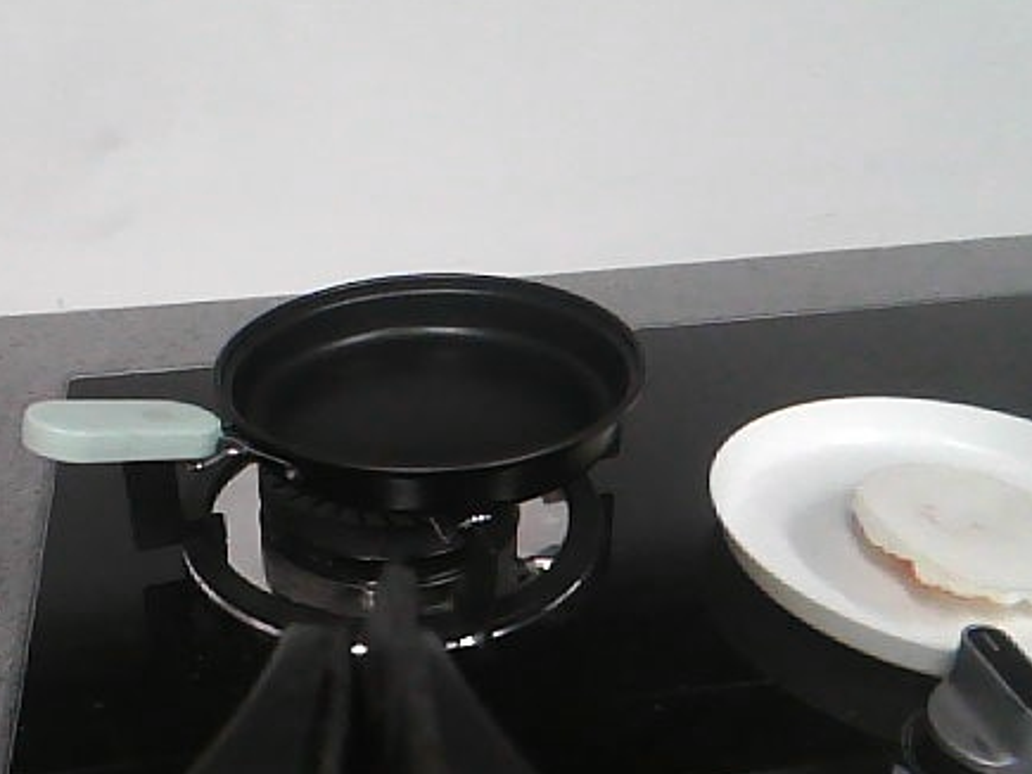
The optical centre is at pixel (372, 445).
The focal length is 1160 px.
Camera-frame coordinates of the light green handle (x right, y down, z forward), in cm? [-8.0, -0.5, 36.4]
